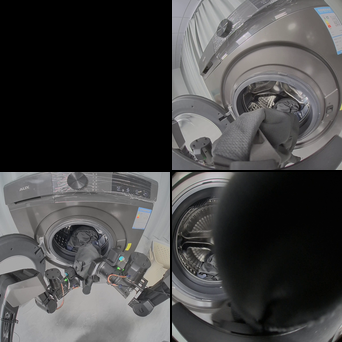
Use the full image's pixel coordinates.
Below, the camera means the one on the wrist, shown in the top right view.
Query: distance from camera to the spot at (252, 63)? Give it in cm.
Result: approx. 17.3cm
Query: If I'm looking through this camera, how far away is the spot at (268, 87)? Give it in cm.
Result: approx. 49.5cm
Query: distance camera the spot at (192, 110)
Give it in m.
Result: approx. 0.191m
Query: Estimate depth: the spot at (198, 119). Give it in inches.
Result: approx. 8.0in
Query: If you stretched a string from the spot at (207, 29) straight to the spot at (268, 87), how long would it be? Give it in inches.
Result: approx. 54.1in
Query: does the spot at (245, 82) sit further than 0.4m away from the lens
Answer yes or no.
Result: no
